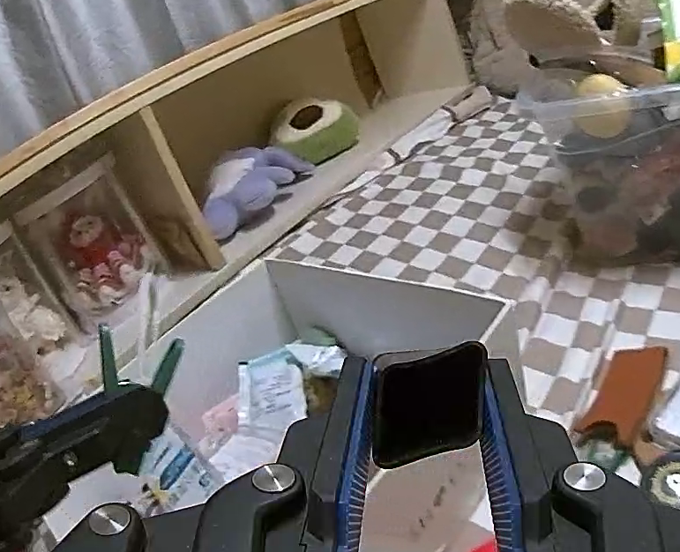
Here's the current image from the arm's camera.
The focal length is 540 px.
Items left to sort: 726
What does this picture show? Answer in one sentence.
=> A robot gripper holds a small dark object over a white box of packets, on a bed-like surface with a checked cloth beside a shelf of soft toys.
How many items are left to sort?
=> 726 items
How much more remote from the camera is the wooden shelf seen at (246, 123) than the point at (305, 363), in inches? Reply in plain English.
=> About 23.7 in further away.
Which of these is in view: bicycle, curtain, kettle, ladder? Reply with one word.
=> Curtain
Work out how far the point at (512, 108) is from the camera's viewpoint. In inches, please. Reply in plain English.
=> I'd estimate 33.6 in.
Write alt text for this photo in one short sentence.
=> A gripper holding a dark item above an open white box near a shelf of plush toys.
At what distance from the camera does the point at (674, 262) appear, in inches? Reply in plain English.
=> About 16.4 in from the camera.
